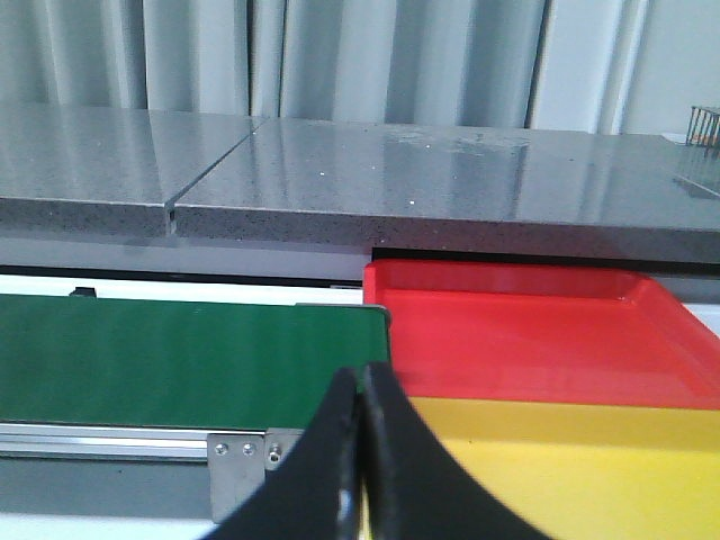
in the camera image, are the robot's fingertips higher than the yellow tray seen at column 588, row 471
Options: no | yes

yes

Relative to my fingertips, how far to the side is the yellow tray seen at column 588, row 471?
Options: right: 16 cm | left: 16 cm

right: 16 cm

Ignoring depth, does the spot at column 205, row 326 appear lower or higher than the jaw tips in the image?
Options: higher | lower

higher

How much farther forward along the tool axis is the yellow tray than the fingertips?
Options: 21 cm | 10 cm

21 cm

